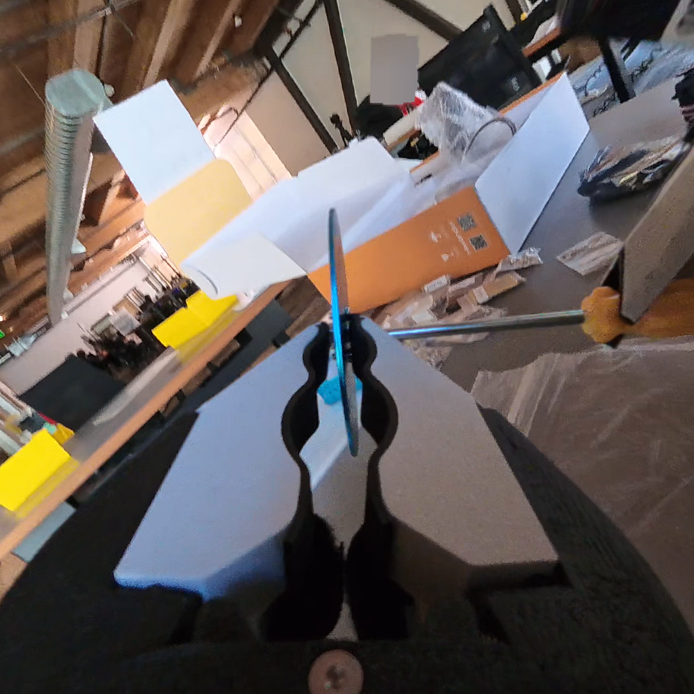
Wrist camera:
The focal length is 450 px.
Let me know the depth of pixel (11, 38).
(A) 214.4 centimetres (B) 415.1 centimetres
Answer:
B
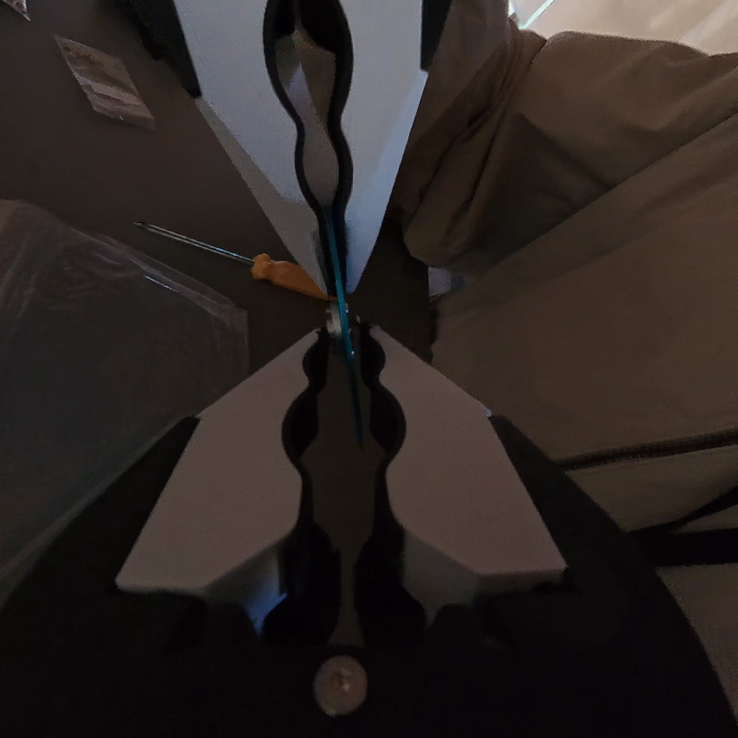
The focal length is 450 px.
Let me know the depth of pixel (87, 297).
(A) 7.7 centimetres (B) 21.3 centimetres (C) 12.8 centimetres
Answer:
B
